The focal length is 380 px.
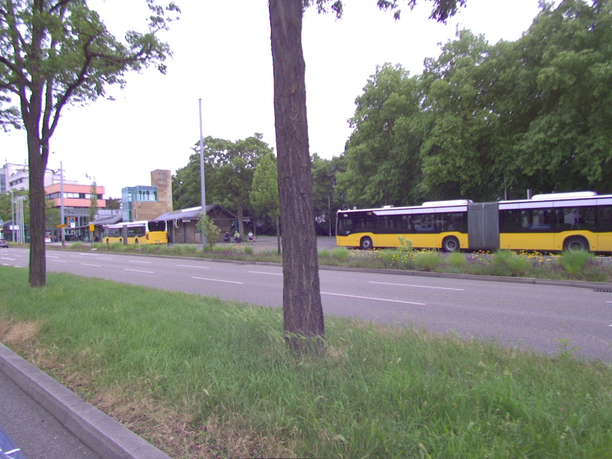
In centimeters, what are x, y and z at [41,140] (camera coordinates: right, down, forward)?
(-689, -226, 954)

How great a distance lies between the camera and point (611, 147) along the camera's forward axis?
2009 cm

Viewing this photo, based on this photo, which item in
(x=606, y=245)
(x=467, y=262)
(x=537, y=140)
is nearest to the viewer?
(x=467, y=262)

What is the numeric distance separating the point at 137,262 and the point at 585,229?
80.6 ft

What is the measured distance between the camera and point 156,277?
14.4 m

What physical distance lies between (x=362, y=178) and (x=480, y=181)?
29.9 feet

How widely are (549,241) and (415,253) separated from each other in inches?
361

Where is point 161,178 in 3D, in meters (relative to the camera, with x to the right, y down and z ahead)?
(-23.89, -8.25, 61.62)

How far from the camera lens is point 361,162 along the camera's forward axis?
1277 inches

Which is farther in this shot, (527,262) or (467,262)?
(467,262)

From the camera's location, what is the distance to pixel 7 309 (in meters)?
6.42

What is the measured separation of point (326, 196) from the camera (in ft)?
189

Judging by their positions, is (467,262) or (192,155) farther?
(192,155)

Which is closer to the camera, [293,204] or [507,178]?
[293,204]

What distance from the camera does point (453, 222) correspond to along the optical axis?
25.6 meters

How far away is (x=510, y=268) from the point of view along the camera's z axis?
1312cm

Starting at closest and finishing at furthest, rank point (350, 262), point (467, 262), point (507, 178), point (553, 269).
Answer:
point (553, 269)
point (467, 262)
point (350, 262)
point (507, 178)

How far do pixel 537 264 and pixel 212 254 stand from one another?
17245 millimetres

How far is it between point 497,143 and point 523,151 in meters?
1.97

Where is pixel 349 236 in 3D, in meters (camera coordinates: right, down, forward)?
(3.13, 0.51, 28.05)

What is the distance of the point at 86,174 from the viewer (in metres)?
40.7

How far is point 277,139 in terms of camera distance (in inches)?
165

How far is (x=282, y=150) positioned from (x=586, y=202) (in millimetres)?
20141
